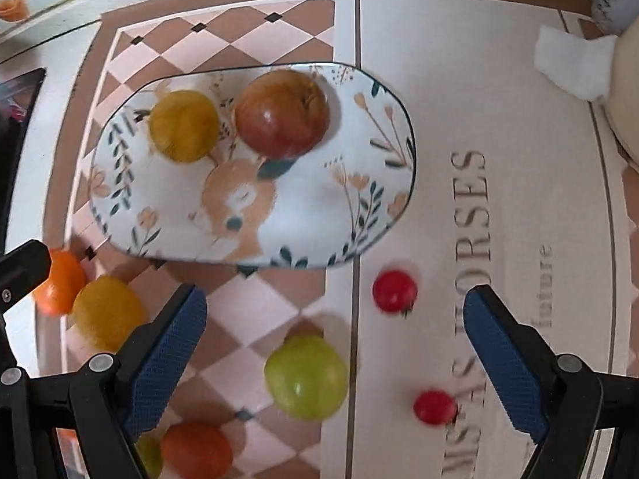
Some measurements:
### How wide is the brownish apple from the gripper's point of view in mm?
about 64 mm

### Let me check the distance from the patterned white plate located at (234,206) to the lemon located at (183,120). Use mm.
about 78 mm

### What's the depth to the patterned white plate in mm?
about 272 mm

